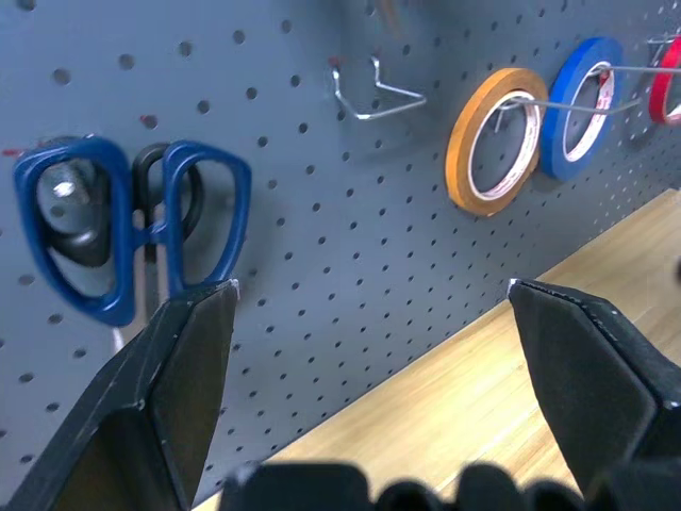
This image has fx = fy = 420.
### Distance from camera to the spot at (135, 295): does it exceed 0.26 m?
No

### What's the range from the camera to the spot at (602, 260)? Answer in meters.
It's 0.475 m away.

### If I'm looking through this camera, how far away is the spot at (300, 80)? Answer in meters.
Estimated at 0.212 m.

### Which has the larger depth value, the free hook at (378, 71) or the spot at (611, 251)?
My answer is the spot at (611, 251).

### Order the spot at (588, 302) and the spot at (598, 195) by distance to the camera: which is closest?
The closer one is the spot at (588, 302).

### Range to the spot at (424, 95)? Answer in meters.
Close to 0.259 m.

